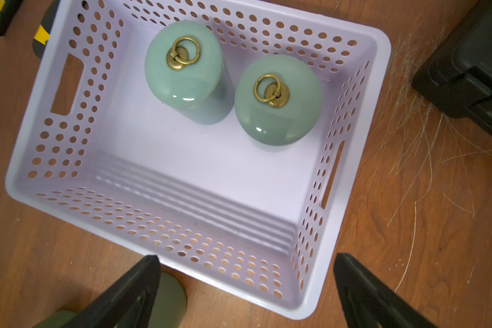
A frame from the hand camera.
Prompt: Looking at the image, is the holey purple plastic basket located at 384,50 situated on the gripper's left or right?
Response: right

Prompt: What side-to-side motion aligns the claw with the shiny blue-green tea canister located at 183,65? I need it in meters. Number only. Count right as positive.
Response: -0.061

Prompt: How far must I push the gripper forward so the fingertips line up with the shiny blue-green tea canister located at 183,65? I need it in meters. Number only.
Response: 0.121

Prompt: Along the direction of approach, how far does the holey purple plastic basket located at 384,50 lie ahead of the tips? I need it in meters. Number only.
Response: 0.122

Prompt: From what the wrist cam shows, up or down to be dead-on the shiny blue-green tea canister located at 183,65?
Response: up

Prompt: Based on the hand-eye camera, up or down to aim at the holey purple plastic basket located at 384,50?
Response: up

